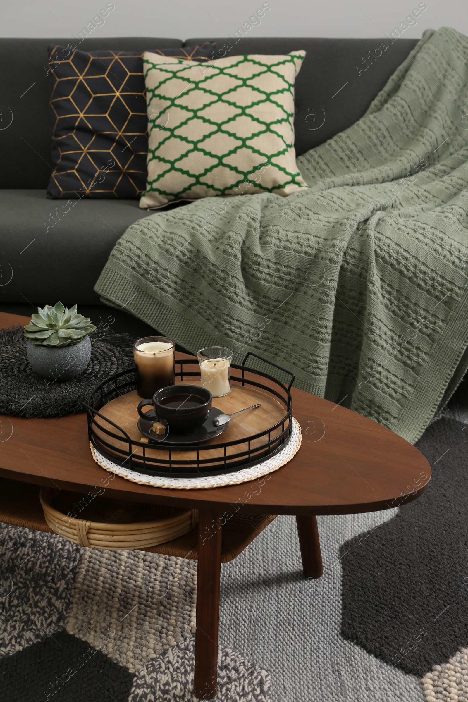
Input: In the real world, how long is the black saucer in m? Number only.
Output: 0.14
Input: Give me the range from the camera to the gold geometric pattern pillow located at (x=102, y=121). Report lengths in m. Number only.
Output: 2.41
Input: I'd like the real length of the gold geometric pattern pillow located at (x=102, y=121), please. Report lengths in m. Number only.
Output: 0.48
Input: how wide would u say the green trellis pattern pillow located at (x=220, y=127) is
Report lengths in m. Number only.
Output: 0.43
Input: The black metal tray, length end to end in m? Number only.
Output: 0.32
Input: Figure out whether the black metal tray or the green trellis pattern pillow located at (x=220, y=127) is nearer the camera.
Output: black metal tray
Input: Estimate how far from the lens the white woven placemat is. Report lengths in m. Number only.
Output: 1.19
